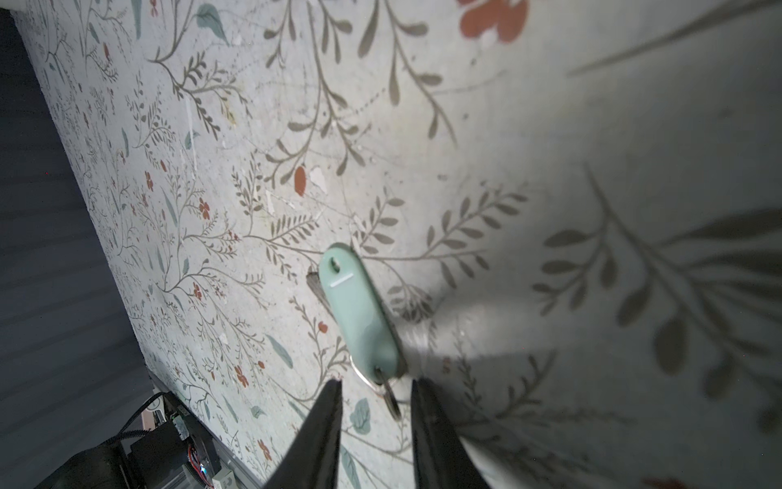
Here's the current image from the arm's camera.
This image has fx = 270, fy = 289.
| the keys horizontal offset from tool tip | Left 5 millimetres. |
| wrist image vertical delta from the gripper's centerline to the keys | Up 20 millimetres. |
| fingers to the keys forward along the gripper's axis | 16 millimetres. |
